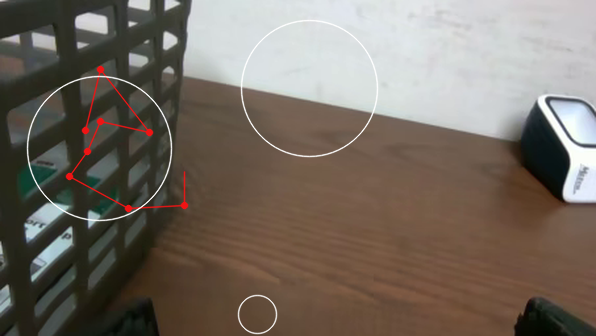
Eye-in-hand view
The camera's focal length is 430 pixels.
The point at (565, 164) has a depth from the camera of 449 millimeters.
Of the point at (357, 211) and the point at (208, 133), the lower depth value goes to the point at (357, 211).
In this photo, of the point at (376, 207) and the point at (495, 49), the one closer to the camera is the point at (376, 207).
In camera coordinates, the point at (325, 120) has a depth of 567 millimeters.
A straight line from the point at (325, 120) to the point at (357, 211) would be 189 millimeters long.
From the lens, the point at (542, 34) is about 508 millimeters away.
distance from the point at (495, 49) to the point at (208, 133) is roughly 373 millimeters
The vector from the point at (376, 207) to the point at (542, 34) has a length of 319 millimeters.
